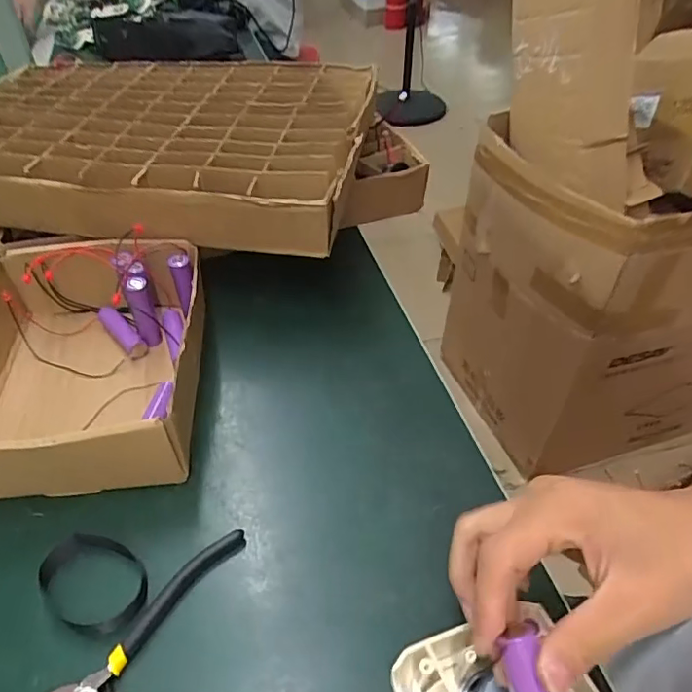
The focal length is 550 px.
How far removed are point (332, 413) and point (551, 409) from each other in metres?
0.78

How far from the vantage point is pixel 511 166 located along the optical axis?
93.4 centimetres

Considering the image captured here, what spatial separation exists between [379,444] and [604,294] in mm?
609

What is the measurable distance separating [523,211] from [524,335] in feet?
0.85

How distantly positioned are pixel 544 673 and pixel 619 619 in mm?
40

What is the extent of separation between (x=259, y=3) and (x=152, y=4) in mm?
561

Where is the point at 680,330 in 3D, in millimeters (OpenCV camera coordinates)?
(565, -20, 995)

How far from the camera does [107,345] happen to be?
487 millimetres

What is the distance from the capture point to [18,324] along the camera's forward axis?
47.5 centimetres

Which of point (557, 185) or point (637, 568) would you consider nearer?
point (637, 568)

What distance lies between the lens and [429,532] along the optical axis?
364 mm

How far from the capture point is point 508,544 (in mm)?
253

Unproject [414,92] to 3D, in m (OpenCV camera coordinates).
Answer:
(0.280, -1.070, 2.512)

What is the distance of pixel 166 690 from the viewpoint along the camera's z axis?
28.6 centimetres

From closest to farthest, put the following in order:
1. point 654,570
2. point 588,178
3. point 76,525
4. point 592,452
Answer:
1. point 654,570
2. point 76,525
3. point 588,178
4. point 592,452

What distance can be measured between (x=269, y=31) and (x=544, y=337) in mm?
1162

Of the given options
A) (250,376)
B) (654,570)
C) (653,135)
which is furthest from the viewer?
(653,135)

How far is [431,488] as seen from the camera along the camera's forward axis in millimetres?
393

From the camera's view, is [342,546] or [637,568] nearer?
[637,568]

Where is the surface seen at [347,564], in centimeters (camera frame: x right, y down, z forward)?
(0.1, 14.3, 34.8)

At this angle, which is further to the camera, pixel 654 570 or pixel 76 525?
pixel 76 525

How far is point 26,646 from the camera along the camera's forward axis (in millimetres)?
301

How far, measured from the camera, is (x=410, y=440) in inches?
16.77
